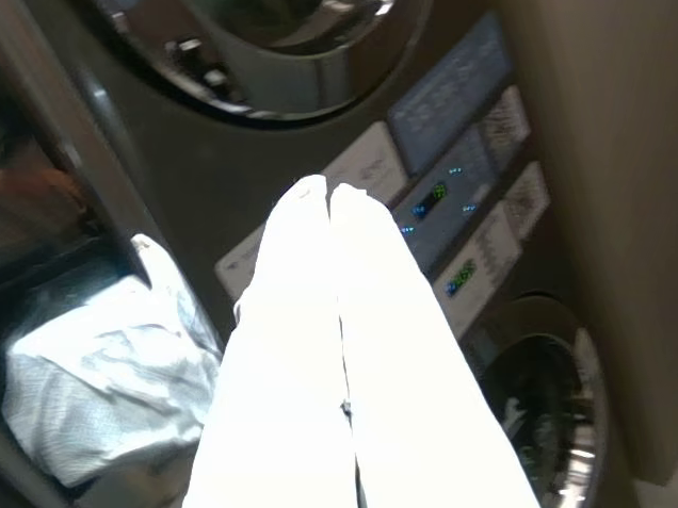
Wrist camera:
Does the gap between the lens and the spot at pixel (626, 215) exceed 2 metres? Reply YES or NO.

NO

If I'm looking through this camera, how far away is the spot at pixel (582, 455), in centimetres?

127.5

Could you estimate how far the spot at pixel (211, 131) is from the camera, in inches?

27.0

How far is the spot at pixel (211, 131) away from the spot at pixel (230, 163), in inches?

1.5

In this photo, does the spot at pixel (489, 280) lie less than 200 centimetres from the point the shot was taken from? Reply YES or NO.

YES

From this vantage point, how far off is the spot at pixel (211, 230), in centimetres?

69.9

